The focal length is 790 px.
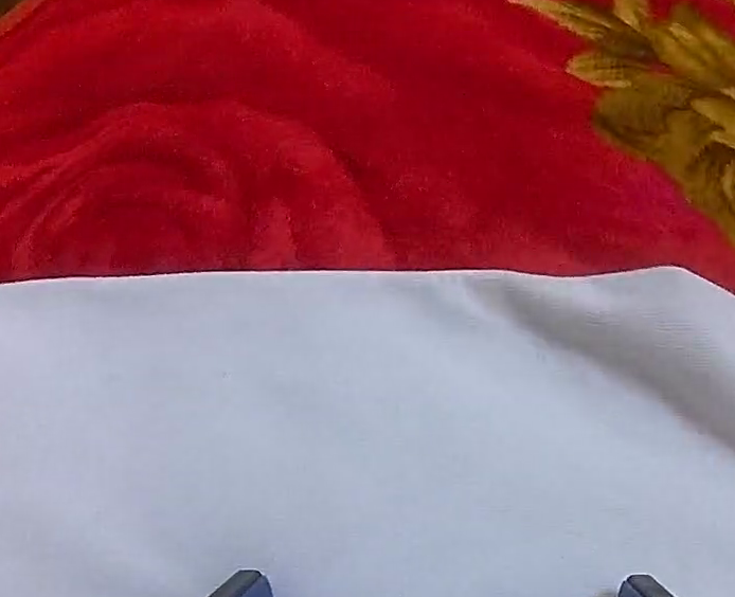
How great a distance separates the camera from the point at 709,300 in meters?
0.20

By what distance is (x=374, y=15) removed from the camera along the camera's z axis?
11.06 inches

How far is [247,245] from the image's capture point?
21.6 cm

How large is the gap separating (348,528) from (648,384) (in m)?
0.08

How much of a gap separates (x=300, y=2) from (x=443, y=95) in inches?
2.93

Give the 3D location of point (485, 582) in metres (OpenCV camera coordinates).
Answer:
(0.025, 0.060, 0.158)

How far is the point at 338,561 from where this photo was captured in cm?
16.0

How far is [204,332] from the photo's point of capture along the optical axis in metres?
0.19

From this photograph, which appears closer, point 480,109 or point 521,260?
point 521,260

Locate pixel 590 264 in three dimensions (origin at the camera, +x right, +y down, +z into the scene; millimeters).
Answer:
(63, -11, 218)

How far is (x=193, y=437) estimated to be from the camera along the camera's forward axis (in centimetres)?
17.6

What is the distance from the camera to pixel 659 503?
168 millimetres

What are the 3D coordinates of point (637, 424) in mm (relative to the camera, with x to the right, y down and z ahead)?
(64, 29, 178)

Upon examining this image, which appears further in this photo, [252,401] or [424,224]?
[424,224]

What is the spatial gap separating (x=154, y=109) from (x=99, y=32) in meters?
0.06

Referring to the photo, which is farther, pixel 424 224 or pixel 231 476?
pixel 424 224

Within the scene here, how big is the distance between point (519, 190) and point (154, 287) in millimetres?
109

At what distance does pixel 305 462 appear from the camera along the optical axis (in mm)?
172

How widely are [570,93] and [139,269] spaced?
0.512ft

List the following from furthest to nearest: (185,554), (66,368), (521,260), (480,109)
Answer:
(480,109) > (521,260) > (66,368) > (185,554)

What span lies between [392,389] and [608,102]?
14.5 centimetres

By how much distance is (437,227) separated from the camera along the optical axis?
0.22 metres

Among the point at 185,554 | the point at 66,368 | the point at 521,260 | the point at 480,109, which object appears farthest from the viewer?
the point at 480,109
